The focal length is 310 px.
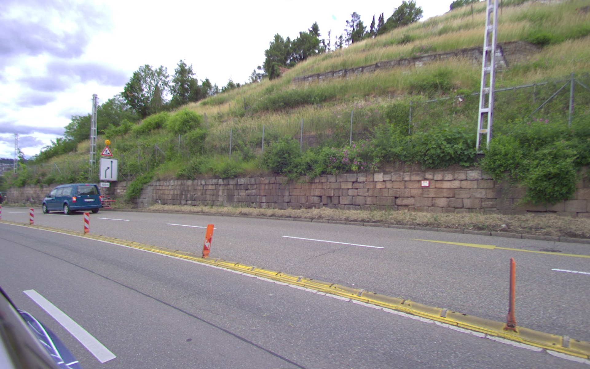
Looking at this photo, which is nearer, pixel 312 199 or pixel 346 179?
pixel 346 179

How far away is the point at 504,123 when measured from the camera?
1003 cm

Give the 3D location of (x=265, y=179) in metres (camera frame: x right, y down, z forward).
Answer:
(-1.18, -0.19, 14.31)

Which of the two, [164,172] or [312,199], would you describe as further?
[164,172]

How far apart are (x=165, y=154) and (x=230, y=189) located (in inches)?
322

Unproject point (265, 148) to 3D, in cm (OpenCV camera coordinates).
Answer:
(-127, -174, 1553)

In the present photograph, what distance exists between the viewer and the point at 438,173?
9.98 meters

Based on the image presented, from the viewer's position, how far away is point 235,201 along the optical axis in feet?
51.4

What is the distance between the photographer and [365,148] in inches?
461

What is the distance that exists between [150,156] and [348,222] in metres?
16.9

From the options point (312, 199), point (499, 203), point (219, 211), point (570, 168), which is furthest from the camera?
point (219, 211)

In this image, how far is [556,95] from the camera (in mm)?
11484

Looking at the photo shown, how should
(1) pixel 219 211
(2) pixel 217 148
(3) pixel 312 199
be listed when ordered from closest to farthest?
(3) pixel 312 199
(1) pixel 219 211
(2) pixel 217 148

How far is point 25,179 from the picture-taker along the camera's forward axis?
98.2 feet

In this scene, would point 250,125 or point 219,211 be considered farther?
point 250,125

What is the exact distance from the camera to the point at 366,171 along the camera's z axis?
1150 cm

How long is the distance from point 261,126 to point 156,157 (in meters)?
8.62

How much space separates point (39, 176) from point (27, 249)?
84.3 feet

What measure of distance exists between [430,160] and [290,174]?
5.76 meters

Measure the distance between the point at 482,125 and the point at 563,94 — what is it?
3007 mm

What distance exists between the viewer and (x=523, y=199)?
8.51 m

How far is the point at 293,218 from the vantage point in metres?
12.7

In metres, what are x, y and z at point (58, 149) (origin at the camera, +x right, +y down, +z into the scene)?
(-35.21, -4.97, 46.53)
